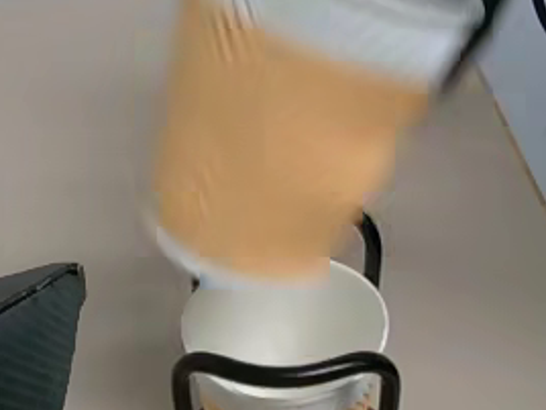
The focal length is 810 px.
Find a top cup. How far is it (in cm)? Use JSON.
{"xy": [312, 52], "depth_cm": 18.5}
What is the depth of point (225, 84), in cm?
19.8
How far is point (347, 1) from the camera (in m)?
0.18
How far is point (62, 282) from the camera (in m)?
0.10
